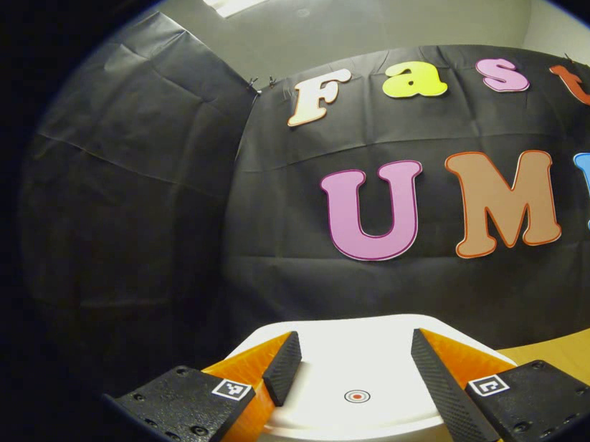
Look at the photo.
[INFO] the point at 336,79 depth value: 74 centimetres.
[INFO] the point at 469,360 vs the point at 246,100 closest: The point at 469,360.
[INFO] estimated depth of the point at 462,278: 43 centimetres.
[INFO] the point at 307,208 z distance from camera: 71 centimetres.
